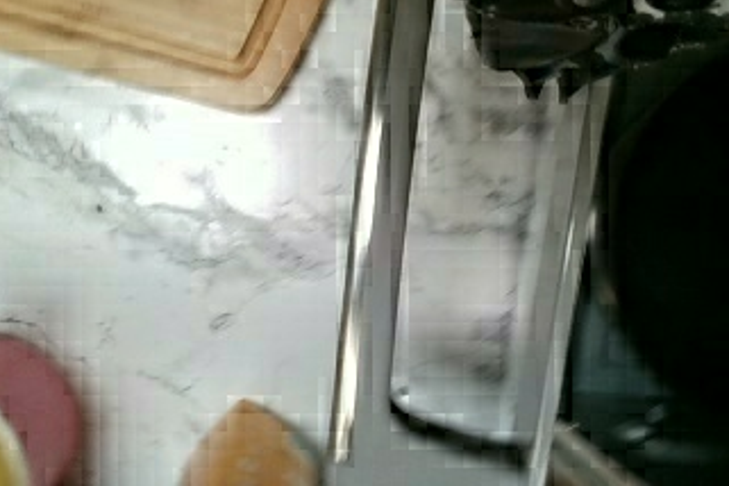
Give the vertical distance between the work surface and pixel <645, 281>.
4.8 cm

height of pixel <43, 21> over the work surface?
1.8 cm

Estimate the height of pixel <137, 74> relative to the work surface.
1.8 cm

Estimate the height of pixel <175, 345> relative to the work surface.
0.0 cm

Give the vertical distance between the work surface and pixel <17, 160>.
0.0 cm

